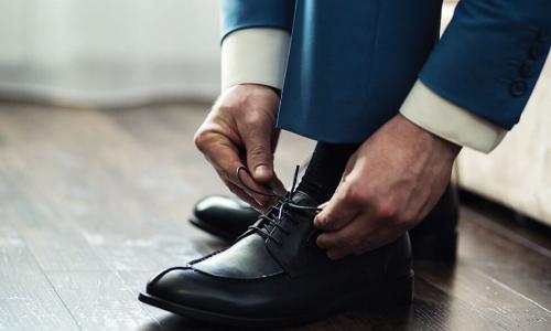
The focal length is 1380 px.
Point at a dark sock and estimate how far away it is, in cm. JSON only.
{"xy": [325, 170], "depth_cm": 138.7}
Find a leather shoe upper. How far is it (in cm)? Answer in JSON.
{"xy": [279, 269], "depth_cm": 134.6}
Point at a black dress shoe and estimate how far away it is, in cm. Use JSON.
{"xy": [421, 236], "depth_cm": 165.0}
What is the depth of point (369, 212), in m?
1.267
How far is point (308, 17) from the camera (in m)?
1.350
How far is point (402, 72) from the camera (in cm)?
133.7
